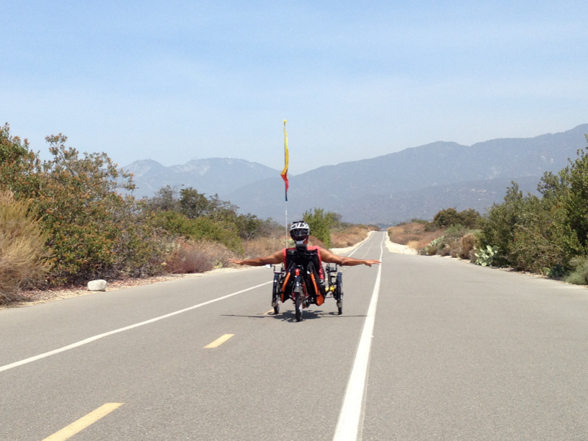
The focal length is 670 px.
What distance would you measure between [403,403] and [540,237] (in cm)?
2189

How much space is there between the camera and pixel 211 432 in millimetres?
5172

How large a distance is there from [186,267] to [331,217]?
1873 inches

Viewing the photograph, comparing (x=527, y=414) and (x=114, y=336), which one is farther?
(x=114, y=336)

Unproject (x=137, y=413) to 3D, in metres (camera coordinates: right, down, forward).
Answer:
(-1.33, 1.63, 5.69)

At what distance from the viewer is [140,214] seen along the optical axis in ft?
79.1

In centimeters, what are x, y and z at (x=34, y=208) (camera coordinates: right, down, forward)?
(-671, -31, 1729)

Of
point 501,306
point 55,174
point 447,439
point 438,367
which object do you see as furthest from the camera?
point 55,174

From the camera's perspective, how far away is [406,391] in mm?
6475

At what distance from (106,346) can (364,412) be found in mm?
4561

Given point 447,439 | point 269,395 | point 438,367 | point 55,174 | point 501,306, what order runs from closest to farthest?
1. point 447,439
2. point 269,395
3. point 438,367
4. point 501,306
5. point 55,174

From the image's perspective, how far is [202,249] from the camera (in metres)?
31.5

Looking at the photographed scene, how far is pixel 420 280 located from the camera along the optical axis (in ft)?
71.7

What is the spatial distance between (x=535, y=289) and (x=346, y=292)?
5359mm

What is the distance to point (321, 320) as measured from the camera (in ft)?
38.9

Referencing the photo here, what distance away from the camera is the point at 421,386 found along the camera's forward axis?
6661 mm

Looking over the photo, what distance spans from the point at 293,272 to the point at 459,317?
309 cm

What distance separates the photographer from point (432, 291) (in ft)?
57.8

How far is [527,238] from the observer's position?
27.9 m

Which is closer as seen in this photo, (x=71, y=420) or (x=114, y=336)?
(x=71, y=420)

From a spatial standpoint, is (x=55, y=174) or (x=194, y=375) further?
(x=55, y=174)

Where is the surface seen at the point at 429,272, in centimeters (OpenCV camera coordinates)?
(532, 206, 2658)

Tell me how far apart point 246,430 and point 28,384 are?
2825 millimetres
